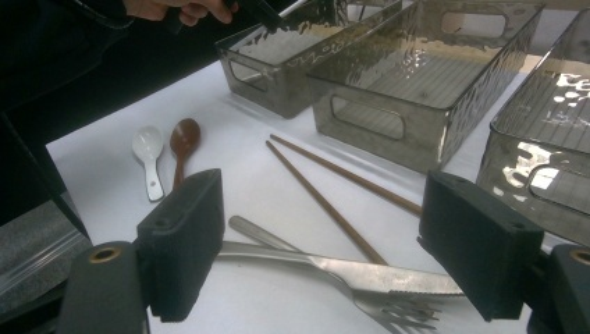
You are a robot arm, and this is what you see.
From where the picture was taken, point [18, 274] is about 1152 mm away.
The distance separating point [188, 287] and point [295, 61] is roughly 328 mm.
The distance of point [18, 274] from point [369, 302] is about 1491 mm.
